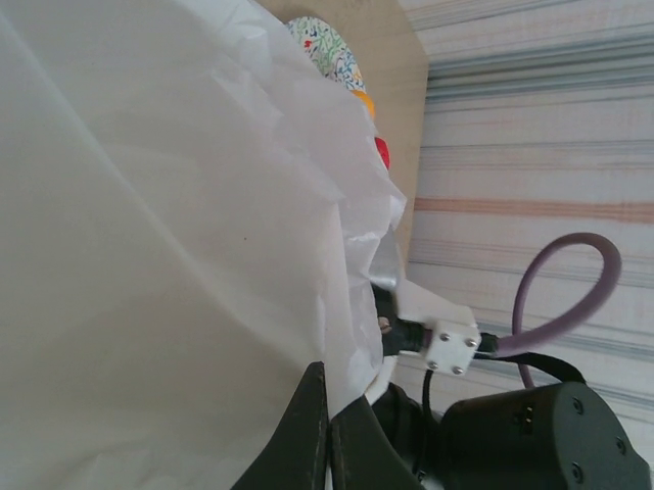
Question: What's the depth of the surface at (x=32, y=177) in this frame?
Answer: The camera is 20.1 cm from the surface at (x=32, y=177).

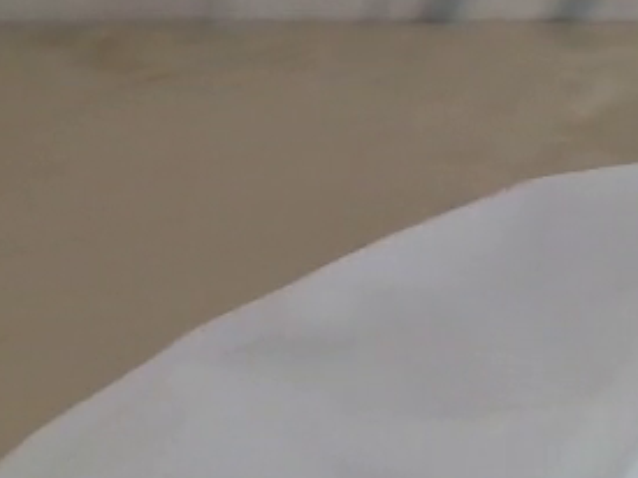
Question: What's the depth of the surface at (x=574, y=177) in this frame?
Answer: The camera is 46.5 cm from the surface at (x=574, y=177).

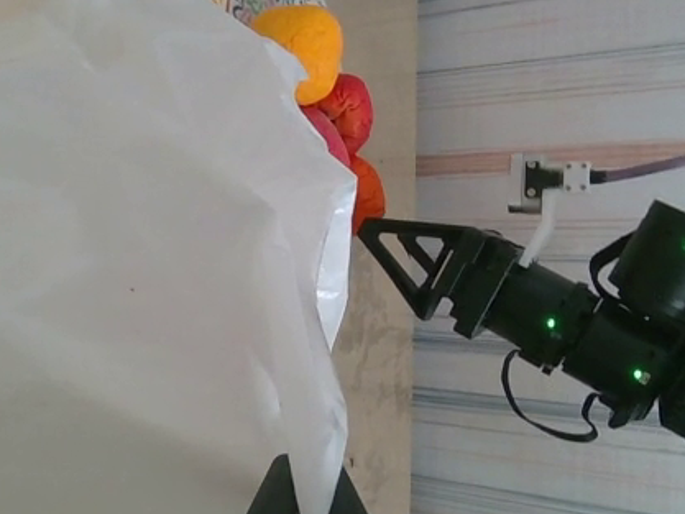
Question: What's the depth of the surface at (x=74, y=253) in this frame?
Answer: The camera is 25.4 cm from the surface at (x=74, y=253).

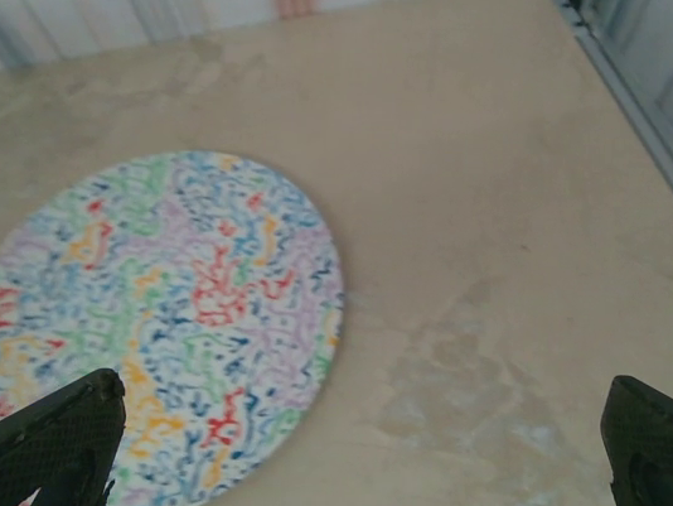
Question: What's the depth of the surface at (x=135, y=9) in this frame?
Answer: The camera is 44.5 cm from the surface at (x=135, y=9).

